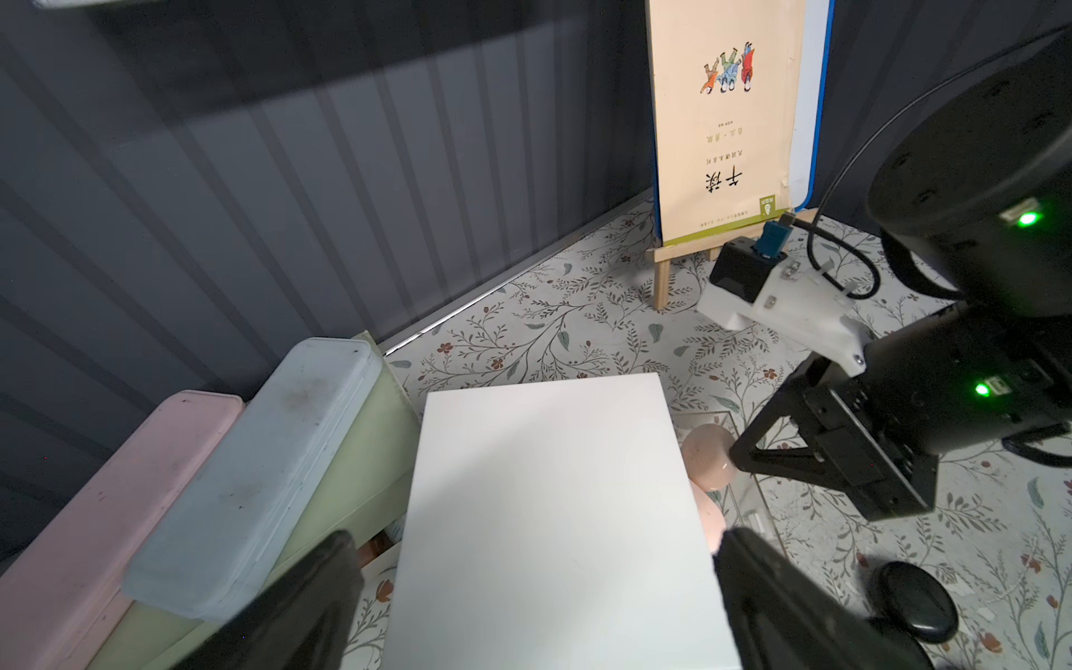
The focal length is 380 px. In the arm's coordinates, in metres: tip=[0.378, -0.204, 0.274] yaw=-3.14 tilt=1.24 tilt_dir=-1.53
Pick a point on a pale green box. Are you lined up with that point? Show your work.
Pale green box: at (359, 464)
Where the gripper would land if it went straight down: (563, 628)
Offset right in the image ≈ -0.157 m
Offset up in the image ≈ 0.106 m
Image right, in the arm's axes = (cos(yaw), sin(yaw)) = (cos(-3.14), sin(-3.14)) = (-1.000, -0.002)
Image up, in the arm's axes = (-sin(yaw), cos(yaw)) = (0.002, -1.000)
Move = offset right × image right + offset up × image up = -0.157 × (-1.000, -0.002) + 0.106 × (0.002, -1.000) = (0.157, -0.106) m
Target = tip + move = (0.378, -0.204) + (0.157, -0.106) = (0.535, -0.310) m
Length of the move = √(0.157² + (-0.106)²) = 0.189 m
Lined up (within 0.02 m)? 0.189 ≥ 0.02, so no
